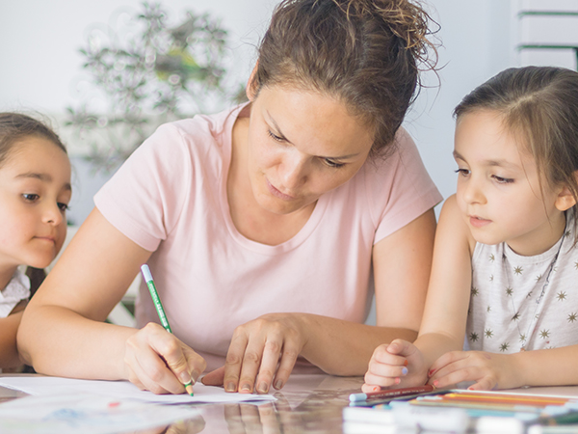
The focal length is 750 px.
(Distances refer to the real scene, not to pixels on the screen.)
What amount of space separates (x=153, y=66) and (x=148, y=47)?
6cm

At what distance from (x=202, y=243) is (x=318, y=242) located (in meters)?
0.18

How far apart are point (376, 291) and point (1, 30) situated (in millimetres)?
1905

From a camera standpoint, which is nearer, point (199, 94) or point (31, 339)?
point (31, 339)

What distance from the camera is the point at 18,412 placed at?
659 mm

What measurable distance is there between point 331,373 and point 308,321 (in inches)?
3.6

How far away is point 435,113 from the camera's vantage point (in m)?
2.29

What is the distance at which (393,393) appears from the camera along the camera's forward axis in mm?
756

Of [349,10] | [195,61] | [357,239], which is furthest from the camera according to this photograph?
[195,61]

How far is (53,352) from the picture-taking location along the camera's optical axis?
94 centimetres

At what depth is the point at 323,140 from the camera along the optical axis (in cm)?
94

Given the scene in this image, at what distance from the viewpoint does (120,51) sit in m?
2.11

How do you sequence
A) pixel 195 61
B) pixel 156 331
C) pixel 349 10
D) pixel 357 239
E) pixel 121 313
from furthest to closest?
1. pixel 195 61
2. pixel 121 313
3. pixel 357 239
4. pixel 349 10
5. pixel 156 331

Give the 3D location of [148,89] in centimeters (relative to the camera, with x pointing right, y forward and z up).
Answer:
(-42, 224, 39)

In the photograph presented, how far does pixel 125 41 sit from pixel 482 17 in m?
1.13

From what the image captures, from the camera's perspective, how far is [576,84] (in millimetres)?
1132

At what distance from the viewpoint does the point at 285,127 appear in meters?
0.94

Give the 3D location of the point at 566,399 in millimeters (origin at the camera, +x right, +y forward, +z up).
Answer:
(246, 694, -163)

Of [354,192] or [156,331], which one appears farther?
[354,192]

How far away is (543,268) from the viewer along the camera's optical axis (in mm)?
1195

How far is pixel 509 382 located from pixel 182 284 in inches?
19.1

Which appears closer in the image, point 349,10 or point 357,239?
point 349,10

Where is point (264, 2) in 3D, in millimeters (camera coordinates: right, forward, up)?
(-86, 2571, 732)
